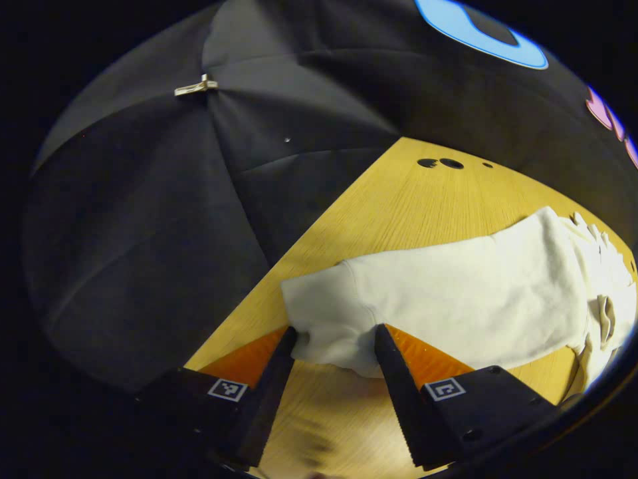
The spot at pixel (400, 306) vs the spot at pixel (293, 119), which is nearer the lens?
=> The spot at pixel (400, 306)
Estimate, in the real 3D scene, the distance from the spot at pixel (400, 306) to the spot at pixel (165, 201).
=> 18.8 in
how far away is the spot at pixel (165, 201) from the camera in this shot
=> 14.4 in
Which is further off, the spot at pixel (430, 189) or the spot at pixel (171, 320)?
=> The spot at pixel (171, 320)
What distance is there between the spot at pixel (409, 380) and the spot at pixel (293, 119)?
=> 21.4 in
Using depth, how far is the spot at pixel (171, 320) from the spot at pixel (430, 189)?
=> 27.3 in
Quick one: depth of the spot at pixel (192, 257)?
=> 18.2 in
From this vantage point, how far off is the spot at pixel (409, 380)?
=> 2.8 in
